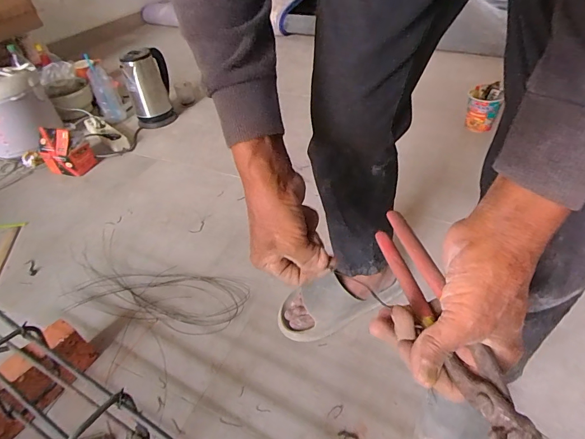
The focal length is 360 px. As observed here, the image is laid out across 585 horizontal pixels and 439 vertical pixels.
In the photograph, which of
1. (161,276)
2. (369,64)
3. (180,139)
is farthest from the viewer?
(180,139)

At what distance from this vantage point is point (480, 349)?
0.786 feet

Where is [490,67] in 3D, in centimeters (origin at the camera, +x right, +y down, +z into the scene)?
(61.9, -47.6, 112.7)

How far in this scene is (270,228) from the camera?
0.33m

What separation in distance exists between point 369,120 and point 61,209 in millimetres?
982

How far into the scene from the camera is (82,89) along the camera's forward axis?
4.656 ft

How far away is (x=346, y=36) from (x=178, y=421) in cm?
60.3

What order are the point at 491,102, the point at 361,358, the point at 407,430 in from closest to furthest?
the point at 407,430, the point at 361,358, the point at 491,102

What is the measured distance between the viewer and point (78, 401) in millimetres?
633

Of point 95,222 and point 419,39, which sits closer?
point 419,39

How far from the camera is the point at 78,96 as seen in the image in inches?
54.10

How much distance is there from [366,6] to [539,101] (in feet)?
0.68

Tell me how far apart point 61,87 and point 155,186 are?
2.406ft

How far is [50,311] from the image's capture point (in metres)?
0.72

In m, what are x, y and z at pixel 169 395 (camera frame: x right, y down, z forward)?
(-0.204, 0.293, 0.599)

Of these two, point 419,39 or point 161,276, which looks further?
point 161,276

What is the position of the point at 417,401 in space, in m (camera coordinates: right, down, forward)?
(0.202, 0.293, 0.579)

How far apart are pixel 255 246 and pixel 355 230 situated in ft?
0.83

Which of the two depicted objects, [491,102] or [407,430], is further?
[491,102]

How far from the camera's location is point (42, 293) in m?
0.77

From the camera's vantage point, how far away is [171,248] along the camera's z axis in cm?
87.6

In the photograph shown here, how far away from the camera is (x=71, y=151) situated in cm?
109.2

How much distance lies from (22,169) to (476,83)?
1491mm
